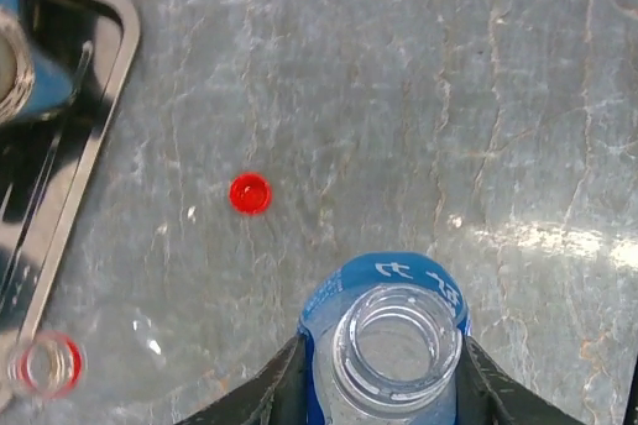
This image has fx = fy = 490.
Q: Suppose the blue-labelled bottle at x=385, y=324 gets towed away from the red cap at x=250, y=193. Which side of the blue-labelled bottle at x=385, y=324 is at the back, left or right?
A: Left.
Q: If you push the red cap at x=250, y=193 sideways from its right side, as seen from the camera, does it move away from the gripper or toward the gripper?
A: Away from the gripper.
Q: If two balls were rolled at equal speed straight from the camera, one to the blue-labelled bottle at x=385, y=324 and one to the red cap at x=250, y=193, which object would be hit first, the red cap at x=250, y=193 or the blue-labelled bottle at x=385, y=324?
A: The blue-labelled bottle.
